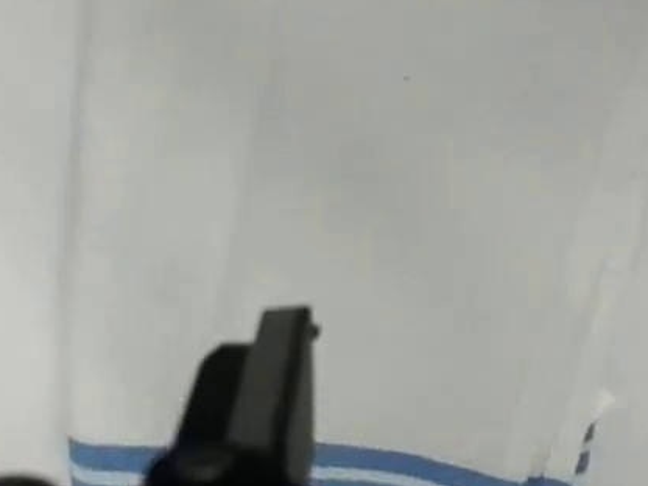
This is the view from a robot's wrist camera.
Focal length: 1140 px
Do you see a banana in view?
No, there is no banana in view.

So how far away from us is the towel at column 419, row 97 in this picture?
0.404 metres

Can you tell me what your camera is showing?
A dark gripper part reaches up from the bottom of the view in front of pale, whitish cloth with blue stripes along its lower edge.

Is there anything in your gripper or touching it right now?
I can't see anything held in my gripper, and I can't tell whether it is touching the cloth.

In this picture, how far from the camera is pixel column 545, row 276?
0.428 metres

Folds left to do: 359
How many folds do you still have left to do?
I have 359 folds left to do.

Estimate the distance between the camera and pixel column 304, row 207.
0.420 metres

